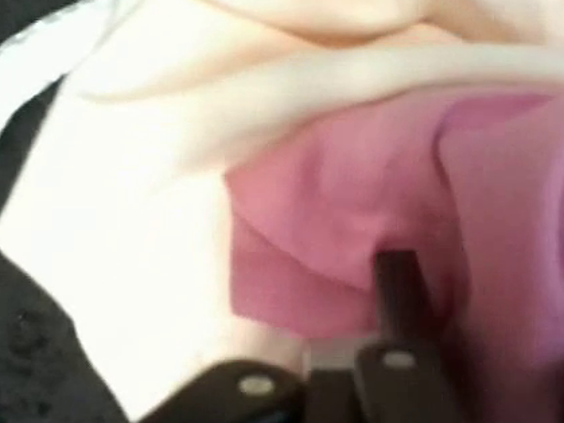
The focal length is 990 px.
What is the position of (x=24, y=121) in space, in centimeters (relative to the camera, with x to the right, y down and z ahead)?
(-6.5, -2.3, 24.9)

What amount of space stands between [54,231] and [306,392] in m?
0.09

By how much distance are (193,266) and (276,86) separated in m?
0.04

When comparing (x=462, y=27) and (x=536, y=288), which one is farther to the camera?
(x=462, y=27)

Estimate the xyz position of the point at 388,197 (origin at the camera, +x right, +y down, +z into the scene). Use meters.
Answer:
(0.018, -0.002, 0.165)

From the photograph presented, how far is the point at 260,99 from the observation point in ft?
0.58

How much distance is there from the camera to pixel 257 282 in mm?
180

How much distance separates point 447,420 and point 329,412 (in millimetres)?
19

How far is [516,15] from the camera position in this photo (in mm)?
173

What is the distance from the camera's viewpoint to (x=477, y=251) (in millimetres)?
146

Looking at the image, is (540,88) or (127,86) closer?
(540,88)

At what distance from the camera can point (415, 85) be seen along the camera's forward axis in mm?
170

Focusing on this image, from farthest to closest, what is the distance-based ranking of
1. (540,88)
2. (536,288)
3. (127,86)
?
(127,86)
(540,88)
(536,288)

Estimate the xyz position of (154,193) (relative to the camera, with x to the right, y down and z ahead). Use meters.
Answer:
(-0.025, -0.004, 0.191)

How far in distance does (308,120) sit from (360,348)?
5.2cm

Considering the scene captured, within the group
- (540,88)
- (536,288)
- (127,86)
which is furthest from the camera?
(127,86)

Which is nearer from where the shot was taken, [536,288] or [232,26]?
[536,288]

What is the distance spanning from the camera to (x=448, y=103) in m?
0.16

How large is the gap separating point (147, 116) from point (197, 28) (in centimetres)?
1.9

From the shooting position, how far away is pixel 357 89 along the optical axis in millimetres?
171

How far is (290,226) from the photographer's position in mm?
173

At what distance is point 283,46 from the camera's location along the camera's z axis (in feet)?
0.59

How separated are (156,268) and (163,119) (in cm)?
3.1
